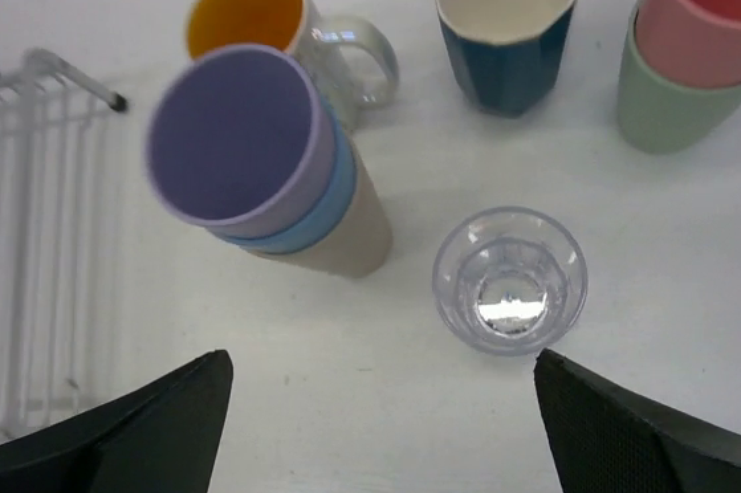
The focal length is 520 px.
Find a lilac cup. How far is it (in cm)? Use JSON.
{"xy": [243, 139], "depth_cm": 28.8}
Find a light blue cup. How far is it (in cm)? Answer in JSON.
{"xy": [318, 221], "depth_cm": 25.4}
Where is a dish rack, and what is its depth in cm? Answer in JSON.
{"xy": [33, 186], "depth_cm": 50.1}
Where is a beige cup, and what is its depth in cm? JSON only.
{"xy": [354, 251], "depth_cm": 32.4}
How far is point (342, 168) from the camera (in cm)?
25.2
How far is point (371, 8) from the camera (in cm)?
44.1
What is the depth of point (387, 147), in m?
0.41
